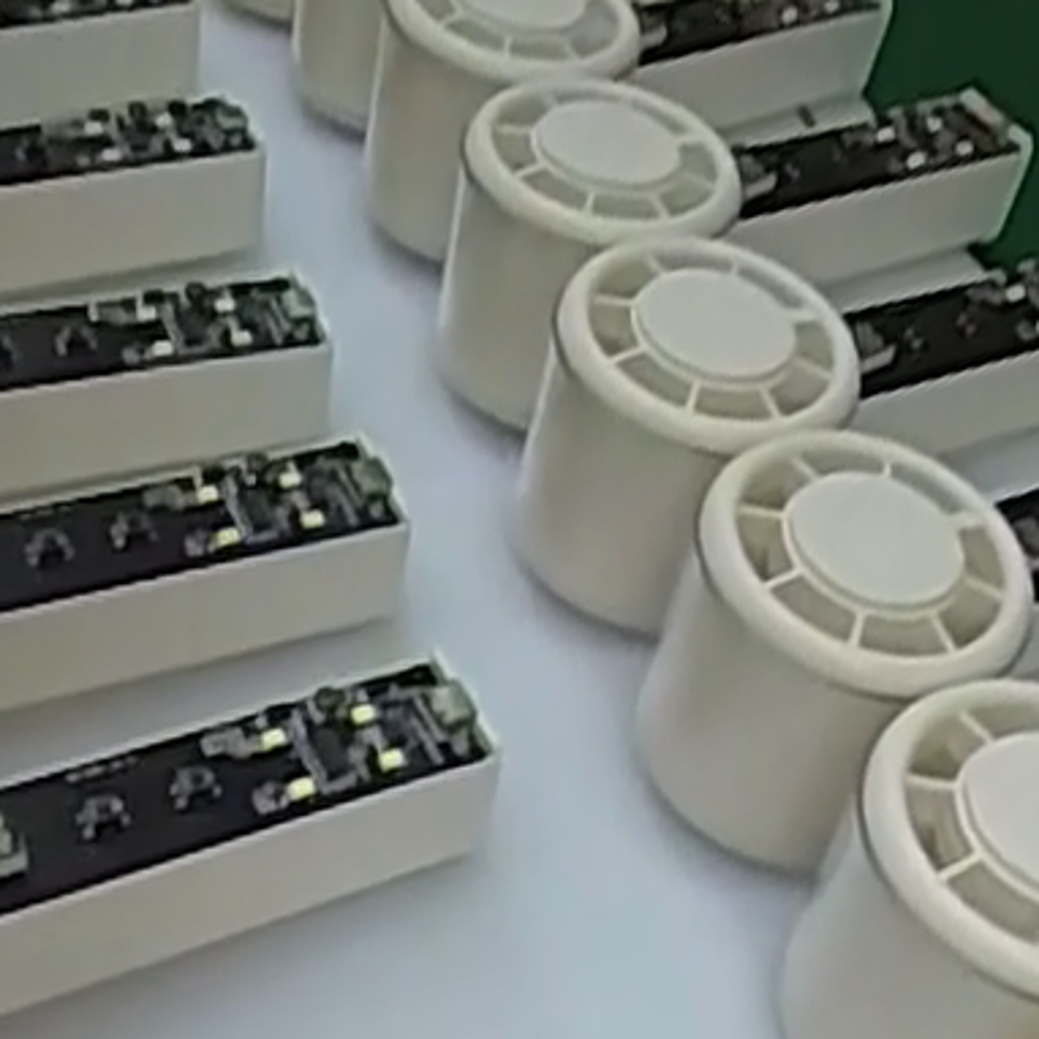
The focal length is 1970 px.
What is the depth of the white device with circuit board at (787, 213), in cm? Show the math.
Edge pixels: (440, 310), (1011, 209)
Real span ≈ 12.9 cm
Span in the image = √((1011 - 440)² + (310 - 209)²) = 580 px
Depth = focal length · real span / span in the image = 1970 · 12.9 / 580 = 43.8 cm
